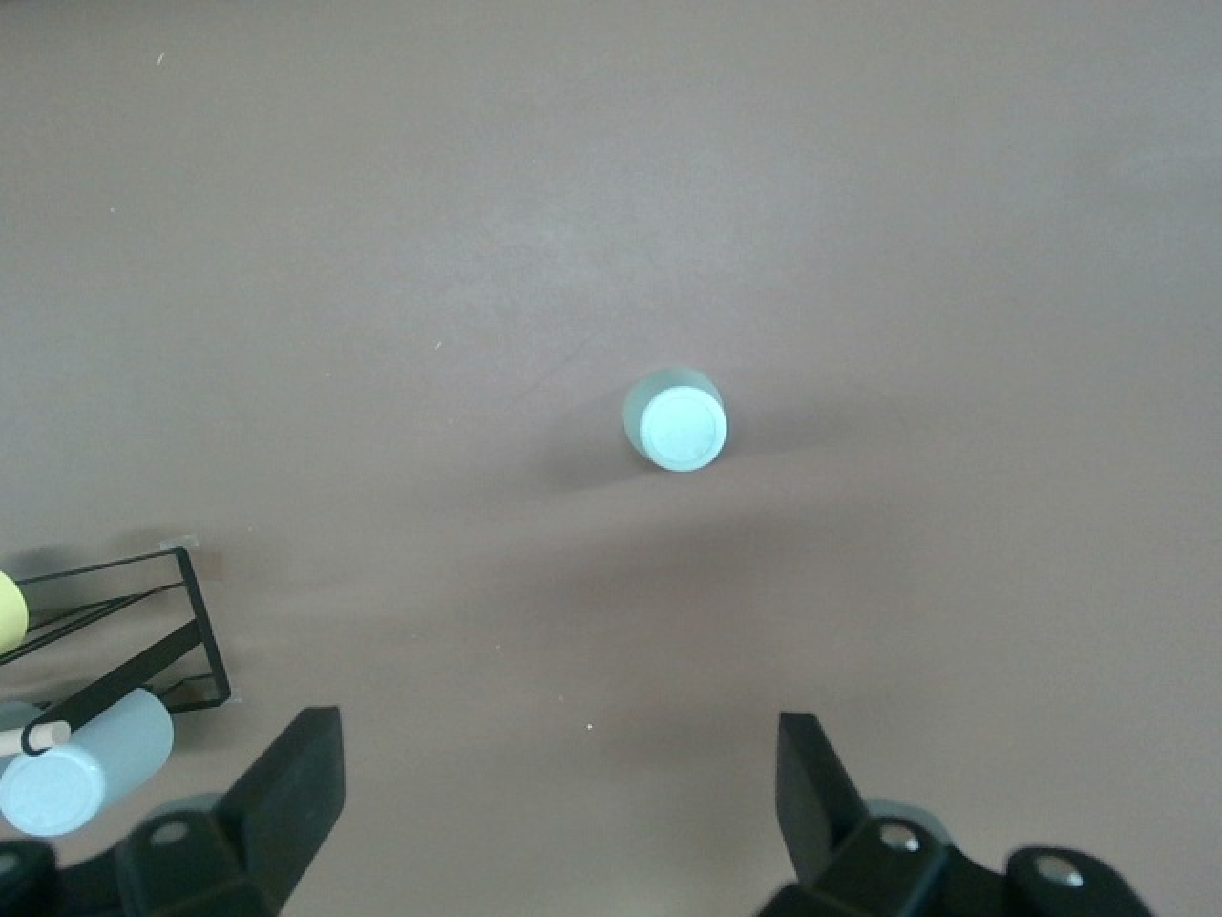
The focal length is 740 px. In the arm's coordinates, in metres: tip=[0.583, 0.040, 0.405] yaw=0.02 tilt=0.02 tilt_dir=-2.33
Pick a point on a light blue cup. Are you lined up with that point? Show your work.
Light blue cup: at (52, 791)
Going straight down, the gripper lands at: (604, 469)
Offset right in the image ≈ -0.328 m
Offset up in the image ≈ -0.165 m
Image right, in the arm's axes = (cos(yaw), sin(yaw)) = (cos(0.02), sin(0.02)) = (1.000, 0.020)
Image up, in the arm's axes = (-sin(yaw), cos(yaw)) = (-0.020, 1.000)
Move = offset right × image right + offset up × image up = -0.328 × (1.000, 0.020) + (-0.165) × (-0.020, 1.000) = (-0.325, -0.172) m
Goal = tip + move = (0.583, 0.040) + (-0.325, -0.172) = (0.258, -0.132) m
Distance to move = √((-0.325)² + (-0.172)²) = 0.368 m
Lined up (within 0.02 m)? 0.368 ≥ 0.02, so no
